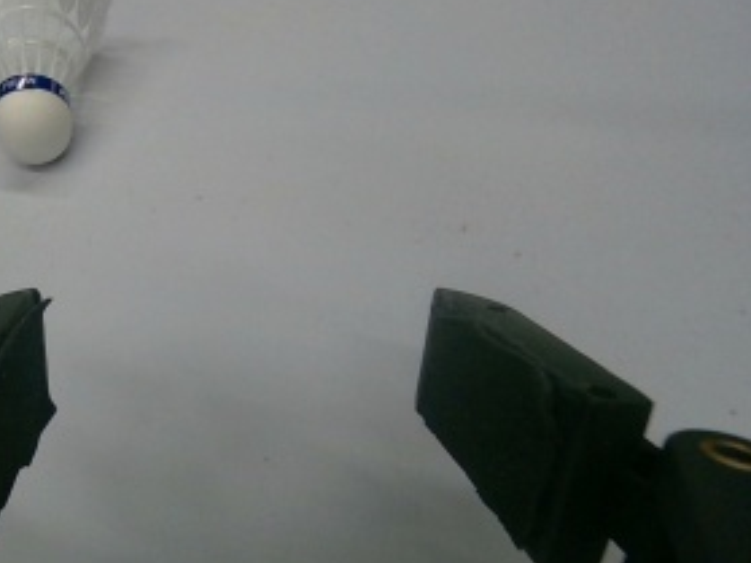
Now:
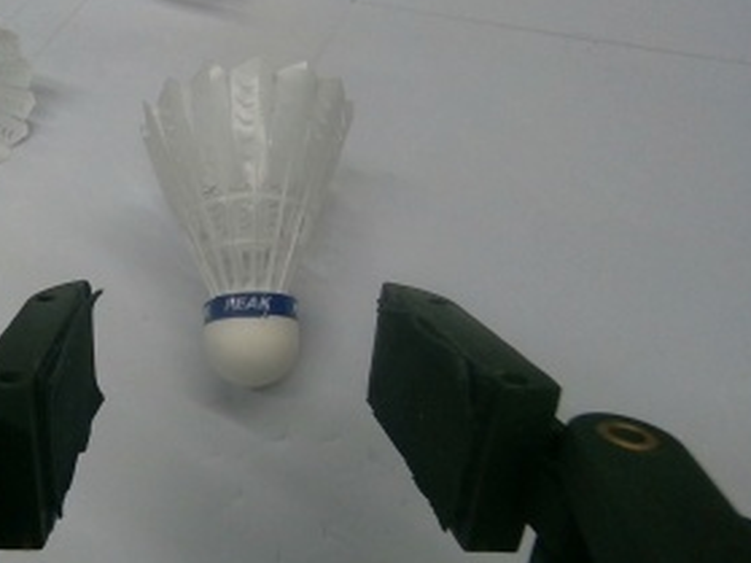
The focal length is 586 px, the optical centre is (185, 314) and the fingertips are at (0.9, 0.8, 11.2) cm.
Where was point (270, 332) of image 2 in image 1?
[44, 103]
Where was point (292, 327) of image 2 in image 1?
[64, 107]
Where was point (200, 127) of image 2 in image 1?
out of view
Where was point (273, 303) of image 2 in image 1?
[45, 83]
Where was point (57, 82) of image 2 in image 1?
out of view
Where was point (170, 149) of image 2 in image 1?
out of view
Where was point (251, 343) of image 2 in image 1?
[28, 110]
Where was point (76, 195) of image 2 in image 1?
out of view
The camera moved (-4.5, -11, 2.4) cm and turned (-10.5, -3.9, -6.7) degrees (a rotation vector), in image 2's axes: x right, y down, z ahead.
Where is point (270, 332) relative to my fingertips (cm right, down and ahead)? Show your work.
Match in image 1: (44, 103)
Lens distortion: small
Corrected for the turn = (44, 103) rotated by (10.5, 3.9, 6.7) degrees = (109, -39)
Disparity in y = -39 - 332 = -371 px
Pixels from centre = -39 - 314 = -353 px
Depth = (focal length * move down - pixels from centre * move ahead) / disparity = (586 * (-11) - (-353) * 2.4) / (-371) = (-6446 - (-847.2)) / (-371) = -5598.8 / (-371) = 15.1 cm
Right of the camera = (x - centre x) * depth / focal length = (270 - 185) * 15.1 / 586 = 2.2 cm
Down from the camera = (y - centre y) * depth / focal length = (332 - 314) * 15.1 / 586 = 0.5 cm
Offset = (right, down, depth) - fingertips = (2.2, 0.5, 15.1) - (0.9, 0.8, 11.2) = (1.3, -0.3, 3.9) cm
Between the fingers? no
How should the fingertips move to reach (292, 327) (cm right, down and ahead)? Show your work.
Match in image 1: (64, 107)
Lens distortion: small
Corrected for the turn = (64, 107) rotated by (10.5, 3.9, 6.7) degrees = (130, -32)
Disparity in y = -32 - 327 = -359 px
Pixels from centre = -32 - 314 = -346 px
Depth = (focal length * move down - pixels from centre * move ahead) / disparity = (586 * (-11) - (-346) * 2.4) / (-359) = (-6446 - (-830.4)) / (-359) = -5615.6 / (-359) = 15.6 cm
Right of the camera = (x - centre x) * depth / focal length = (292 - 185) * 15.6 / 586 = 2.8 cm
Down from the camera = (y - centre y) * depth / focal length = (327 - 314) * 15.6 / 586 = 0.3 cm
Offset = (right, down, depth) - fingertips = (2.8, 0.3, 15.6) - (0.9, 0.8, 11.2) = (1.9, -0.5, 4.4) cm
Between the fingers? no
